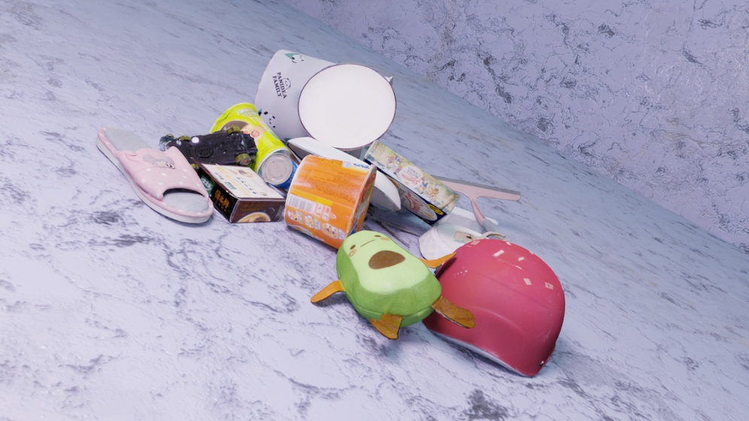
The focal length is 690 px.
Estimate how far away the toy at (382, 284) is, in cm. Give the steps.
Endpoints: (331, 282), (474, 324)
Actual size ~ 20.7 cm
Apparent size = sqrt((474 - 331)**2 + (324 - 282)**2) = 149 px
Depth = focal length * actual size / apparent size = 690 * 20.7 / 149 = 95.9 cm
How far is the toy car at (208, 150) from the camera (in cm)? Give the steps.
Endpoints: (161, 147), (255, 143)
Actual size ~ 15.7 cm
Apparent size = sqrt((255 - 161)**2 + (147 - 143)**2) = 94 px
Depth = focal length * actual size / apparent size = 690 * 15.7 / 94 = 115.2 cm
